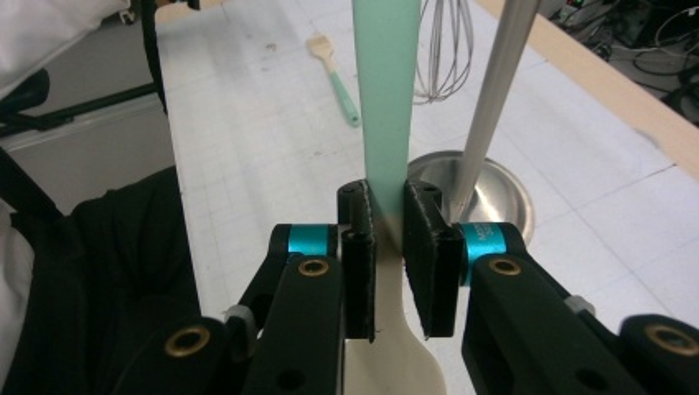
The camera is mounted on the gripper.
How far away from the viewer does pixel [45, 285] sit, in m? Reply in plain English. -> Pixel [45, 285] is at a depth of 0.410 meters.
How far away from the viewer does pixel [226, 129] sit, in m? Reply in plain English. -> Pixel [226, 129] is at a depth of 0.460 meters.
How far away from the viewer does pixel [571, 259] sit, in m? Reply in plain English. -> Pixel [571, 259] is at a depth of 0.329 meters.
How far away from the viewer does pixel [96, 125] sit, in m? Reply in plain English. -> Pixel [96, 125] is at a depth of 1.418 meters.
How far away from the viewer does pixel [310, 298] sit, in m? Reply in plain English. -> Pixel [310, 298] is at a depth of 0.062 meters.
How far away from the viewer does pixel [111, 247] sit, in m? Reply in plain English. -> Pixel [111, 247] is at a depth of 0.524 meters.
